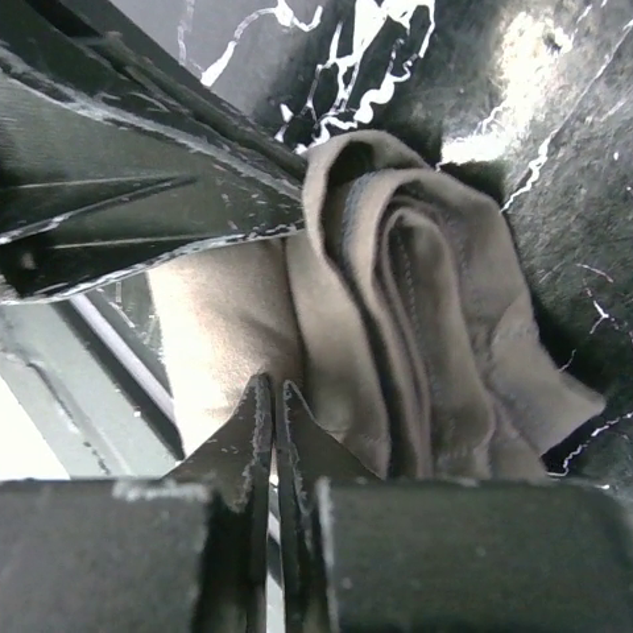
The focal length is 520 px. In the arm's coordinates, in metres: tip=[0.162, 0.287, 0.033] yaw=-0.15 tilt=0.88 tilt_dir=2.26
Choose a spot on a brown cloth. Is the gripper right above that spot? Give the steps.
Brown cloth: pixel (391, 309)
Spot straight below the gripper: (326, 363)
Offset right in the picture ~ 0.033 m
Offset up in the picture ~ 0.029 m
Picture right, in the arm's axes = (cos(yaw), sin(yaw)) = (cos(-0.15), sin(-0.15)) = (0.989, -0.149)
Picture up, in the arm's axes = (-sin(yaw), cos(yaw)) = (0.149, 0.989)
Move = offset right * picture right + offset up * picture up = 0.033 * (0.989, -0.149) + 0.029 * (0.149, 0.989) = (0.037, 0.024) m
New position = tip + move = (0.162, 0.287) + (0.037, 0.024) = (0.199, 0.311) m
Length of the move = sqrt(0.037**2 + 0.024**2) = 0.044 m
Lined up (within 0.02 m)? 0.044 >= 0.02, so no
